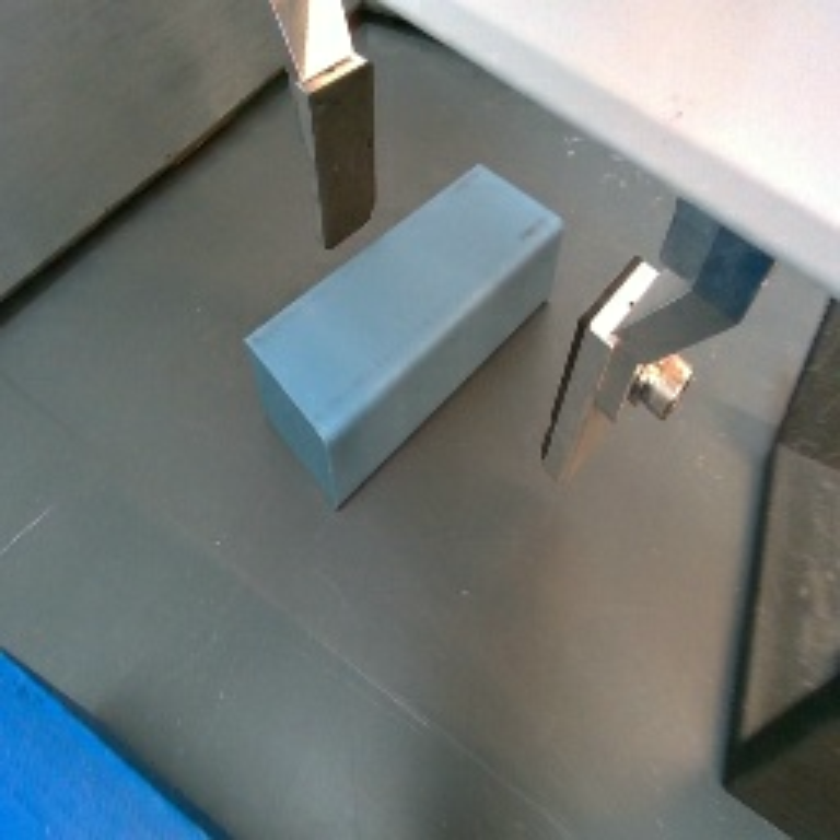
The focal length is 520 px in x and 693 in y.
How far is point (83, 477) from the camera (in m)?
0.156
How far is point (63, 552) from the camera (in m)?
0.144
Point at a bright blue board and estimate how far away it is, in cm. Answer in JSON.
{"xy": [60, 776], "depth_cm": 7.1}
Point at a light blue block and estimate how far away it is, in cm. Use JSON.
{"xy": [356, 362], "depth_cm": 14.1}
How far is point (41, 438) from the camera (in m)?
0.164
